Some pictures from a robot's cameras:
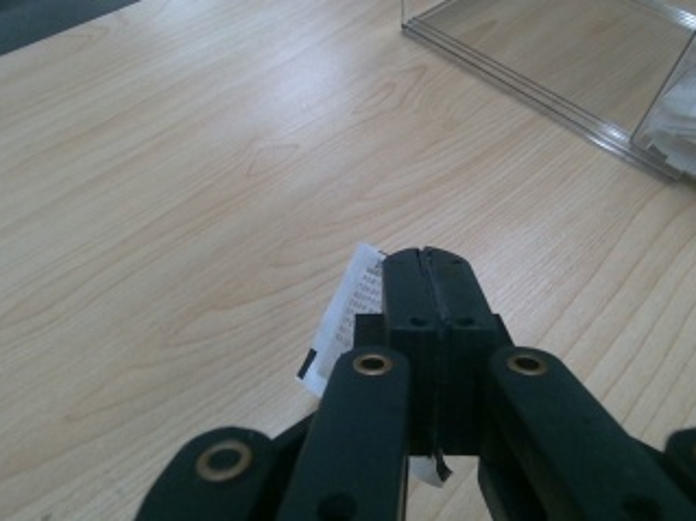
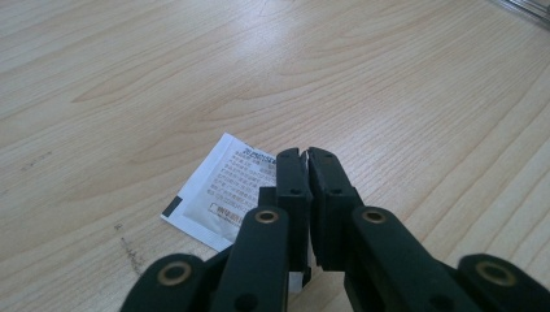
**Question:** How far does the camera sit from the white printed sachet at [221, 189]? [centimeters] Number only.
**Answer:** 12.7

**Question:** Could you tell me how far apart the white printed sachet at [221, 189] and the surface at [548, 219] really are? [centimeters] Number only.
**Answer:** 14.7

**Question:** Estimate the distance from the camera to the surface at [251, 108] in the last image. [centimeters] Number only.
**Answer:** 15.3

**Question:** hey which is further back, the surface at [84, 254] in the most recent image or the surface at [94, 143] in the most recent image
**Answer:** surface at [94, 143] in the most recent image

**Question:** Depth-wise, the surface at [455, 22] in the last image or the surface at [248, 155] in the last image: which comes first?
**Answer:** surface at [248, 155] in the last image

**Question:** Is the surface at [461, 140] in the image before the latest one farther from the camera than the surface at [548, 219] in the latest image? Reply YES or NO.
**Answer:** YES

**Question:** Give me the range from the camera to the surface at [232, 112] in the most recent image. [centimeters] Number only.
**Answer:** 15.1

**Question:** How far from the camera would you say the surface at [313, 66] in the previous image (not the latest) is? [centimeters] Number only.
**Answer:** 28.3

